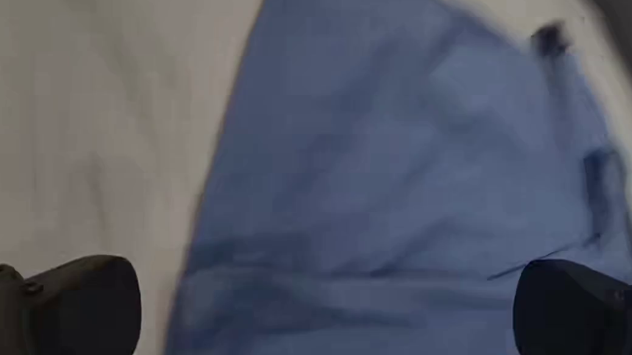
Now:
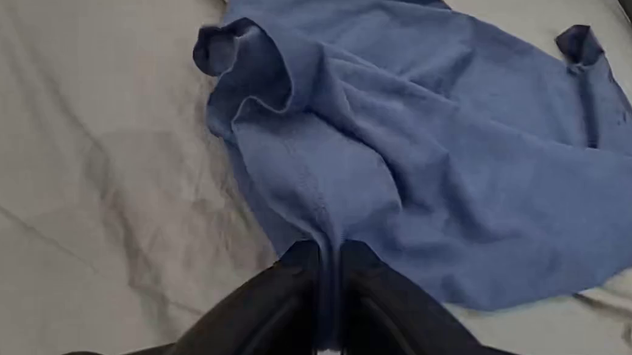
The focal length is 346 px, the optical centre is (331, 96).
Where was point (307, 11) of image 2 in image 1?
out of view
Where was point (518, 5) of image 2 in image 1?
[507, 6]
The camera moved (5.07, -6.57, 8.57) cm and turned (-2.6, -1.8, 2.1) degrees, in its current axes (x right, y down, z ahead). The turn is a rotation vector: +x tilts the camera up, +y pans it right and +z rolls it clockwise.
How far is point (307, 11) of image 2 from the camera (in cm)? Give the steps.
Same point in image 1: out of view, so can't triangulate
Depth ≈ 25.7 cm
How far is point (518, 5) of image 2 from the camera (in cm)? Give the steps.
Same point in image 1: (507, 6)
Lens distortion: too large to triangulate
Depth ≈ 46.5 cm
